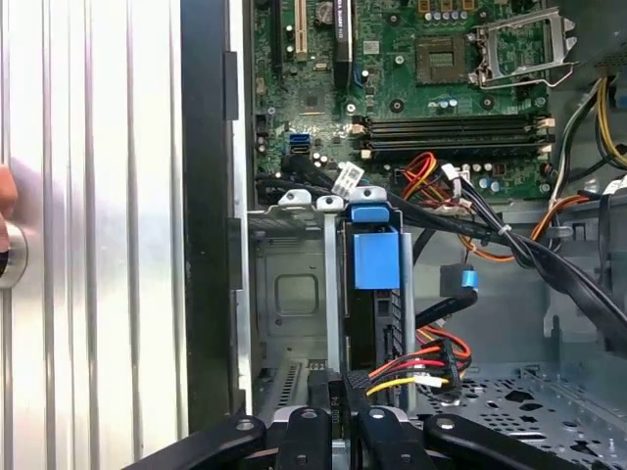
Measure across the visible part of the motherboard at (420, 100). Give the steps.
Physical size ≈ 24.3 cm
Endpoints: (255, 100), (547, 100)
Size in pixels = 547 - 255 = 292 px
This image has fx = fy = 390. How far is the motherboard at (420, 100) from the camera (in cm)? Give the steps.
Distance from the camera = focal length · physical size / size in pixels = 390 · 24.3 / 292 = 32.5 cm
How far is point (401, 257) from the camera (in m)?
0.190
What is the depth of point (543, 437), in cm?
22.3
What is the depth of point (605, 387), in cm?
26.8
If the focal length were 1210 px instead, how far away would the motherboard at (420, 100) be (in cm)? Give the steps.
Distance from the camera = focal length · physical size / size in pixels = 1210 · 24.3 / 292 = 100.7 cm
